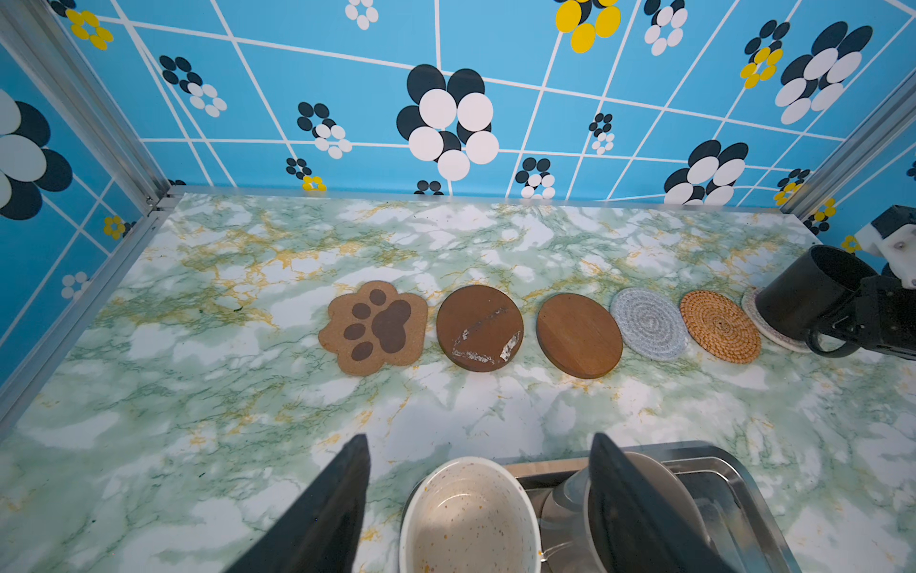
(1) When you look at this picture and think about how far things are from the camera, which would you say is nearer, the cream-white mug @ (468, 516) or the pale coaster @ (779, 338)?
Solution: Should be the cream-white mug.
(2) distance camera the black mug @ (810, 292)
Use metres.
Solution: 0.405m.
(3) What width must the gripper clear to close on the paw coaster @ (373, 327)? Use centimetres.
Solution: Close to 11.4cm.
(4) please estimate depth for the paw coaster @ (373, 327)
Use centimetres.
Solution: It's 38.3cm away.
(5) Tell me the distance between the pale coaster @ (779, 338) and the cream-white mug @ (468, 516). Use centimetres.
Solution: roughly 46.2cm
